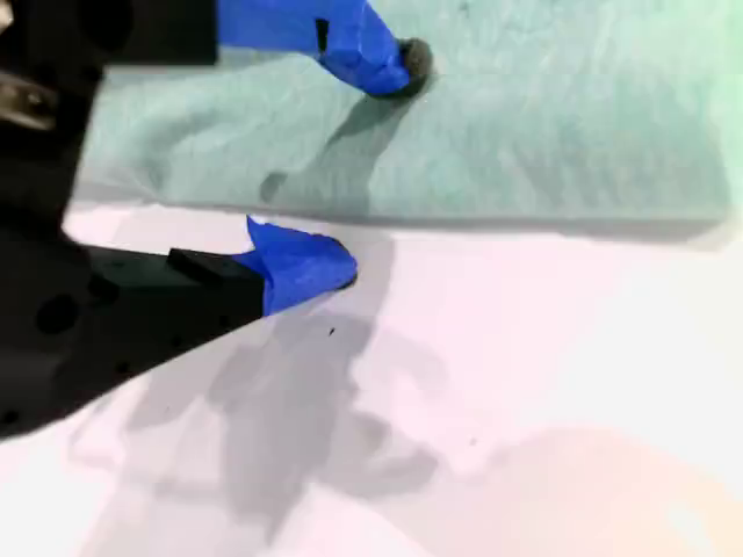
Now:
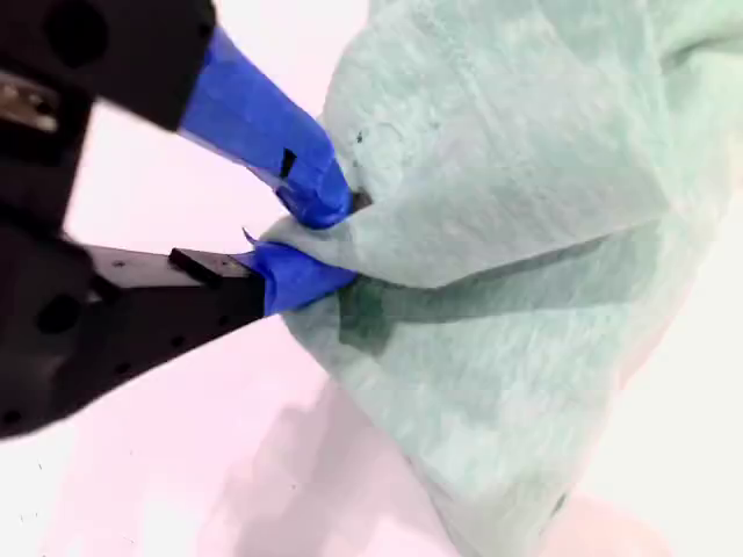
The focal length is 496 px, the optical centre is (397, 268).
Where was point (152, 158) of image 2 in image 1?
out of view
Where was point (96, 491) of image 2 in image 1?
out of view
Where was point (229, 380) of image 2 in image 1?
out of view
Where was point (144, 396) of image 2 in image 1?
out of view
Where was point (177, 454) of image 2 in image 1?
out of view
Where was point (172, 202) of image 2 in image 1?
out of view
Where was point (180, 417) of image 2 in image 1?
out of view
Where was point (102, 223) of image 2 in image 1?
out of view
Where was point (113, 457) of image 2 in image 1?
out of view
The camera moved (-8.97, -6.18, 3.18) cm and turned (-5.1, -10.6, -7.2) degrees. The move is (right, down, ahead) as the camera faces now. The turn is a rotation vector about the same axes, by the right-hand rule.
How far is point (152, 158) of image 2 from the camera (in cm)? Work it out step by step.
Match in image 1: out of view, so can't triangulate
Depth ≈ 30.8 cm
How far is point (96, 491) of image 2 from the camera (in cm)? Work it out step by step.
Match in image 1: out of view, so can't triangulate
Depth ≈ 25.3 cm
